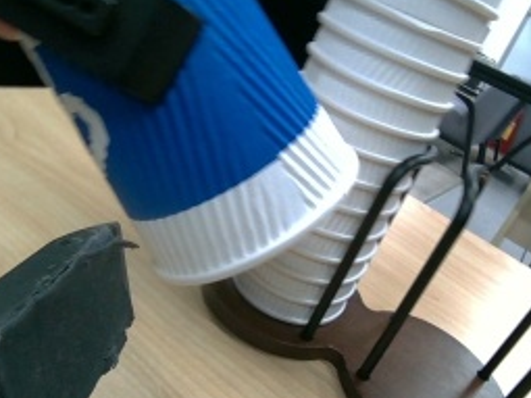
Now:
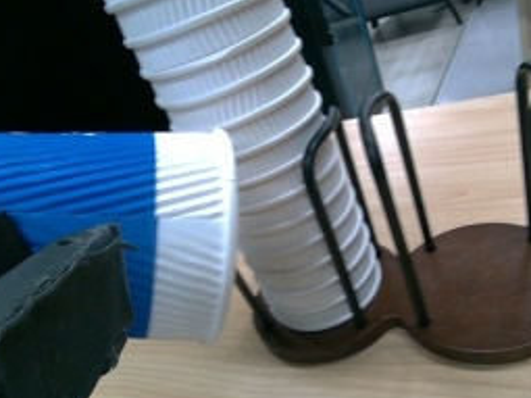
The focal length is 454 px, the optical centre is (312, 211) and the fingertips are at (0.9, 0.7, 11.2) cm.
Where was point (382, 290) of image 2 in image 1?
[337, 321]
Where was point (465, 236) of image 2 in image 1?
[428, 331]
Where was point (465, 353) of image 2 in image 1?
out of view
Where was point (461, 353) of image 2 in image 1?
out of view
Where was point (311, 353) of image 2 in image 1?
[247, 327]
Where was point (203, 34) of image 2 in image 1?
out of view
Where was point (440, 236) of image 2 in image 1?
[413, 318]
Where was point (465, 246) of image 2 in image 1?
[424, 339]
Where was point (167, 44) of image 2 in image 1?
out of view
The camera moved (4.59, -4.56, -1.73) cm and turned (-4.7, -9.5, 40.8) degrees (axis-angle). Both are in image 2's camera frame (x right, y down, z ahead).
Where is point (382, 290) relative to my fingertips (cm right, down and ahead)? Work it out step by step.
Match in image 1: (337, 321)
Lens distortion: small
Corrected for the turn = (337, 321) rotated by (4.7, 9.5, -40.8) degrees = (462, 218)
Parallax in x = 462 - 382 = 80 px
Pixels from centre = 462 - 312 = 150 px
Depth = (focal length · move right - pixels from centre · move ahead) / parallax = (454 · 4.59 - 150 · (-1.73)) / 80 = (2083.86 - (-259.5)) / 80 = 2343.36 / 80 = 29.3 cm
Right of the camera = (x - centre x) · depth / focal length = (382 - 312) · 29.3 / 454 = 4.5 cm
Down from the camera = (y - centre y) · depth / focal length = (290 - 211) · 29.3 / 454 = 5.1 cm
From the fingertips = (right, down, depth) - fingertips = (4.5, 5.1, 29.3) - (0.9, 0.7, 11.2) = (3.6, 4.4, 18.1) cm
Between the fingers? no
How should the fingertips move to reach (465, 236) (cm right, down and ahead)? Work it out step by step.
Match in image 1: (428, 331)
Lens distortion: small
Corrected for the turn = (428, 331) rotated by (4.7, 9.5, -40.8) degrees = (547, 165)
Parallax in x = 547 - 465 = 82 px
Pixels from centre = 547 - 312 = 235 px
Depth = (focal length · move right - pixels from centre · move ahead) / parallax = (454 · 4.59 - 235 · (-1.73)) / 82 = (2083.86 - (-406.55)) / 82 = 2490.41 / 82 = 30.4 cm
Right of the camera = (x - centre x) · depth / focal length = (465 - 312) · 30.4 / 454 = 10.2 cm
Down from the camera = (y - centre y) · depth / focal length = (236 - 211) · 30.4 / 454 = 1.7 cm
From the fingertips = (right, down, depth) - fingertips = (10.2, 1.7, 30.4) - (0.9, 0.7, 11.2) = (9.3, 1.0, 19.2) cm
Between the fingers? no
